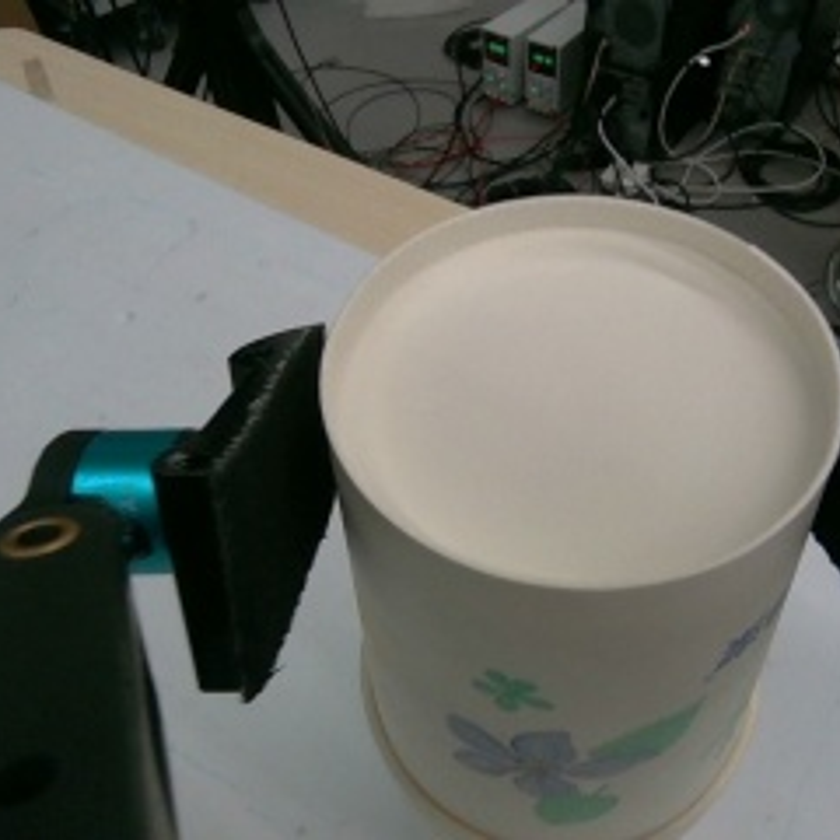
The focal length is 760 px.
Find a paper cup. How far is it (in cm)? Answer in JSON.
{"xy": [586, 379], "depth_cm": 9.2}
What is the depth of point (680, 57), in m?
1.395
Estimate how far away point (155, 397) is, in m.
0.311
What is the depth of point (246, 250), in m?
0.368
